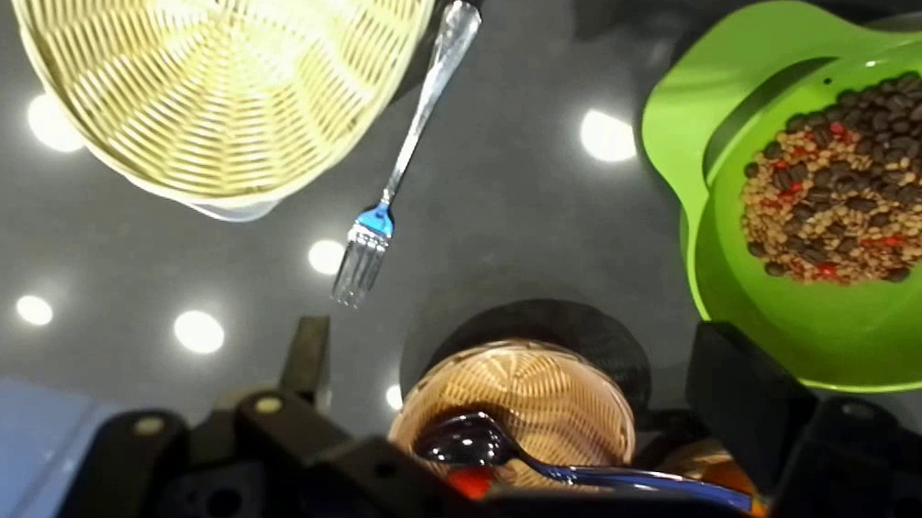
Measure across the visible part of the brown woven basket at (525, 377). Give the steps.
Real span ≈ 13.9 cm
Opposite edges: (410, 392), (630, 408)
Span in the image = sqrt((630 - 410)^2 + (408 - 392)^2) = 221 px
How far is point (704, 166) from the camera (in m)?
0.304
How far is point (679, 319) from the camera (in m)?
0.448
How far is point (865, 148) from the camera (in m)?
0.354
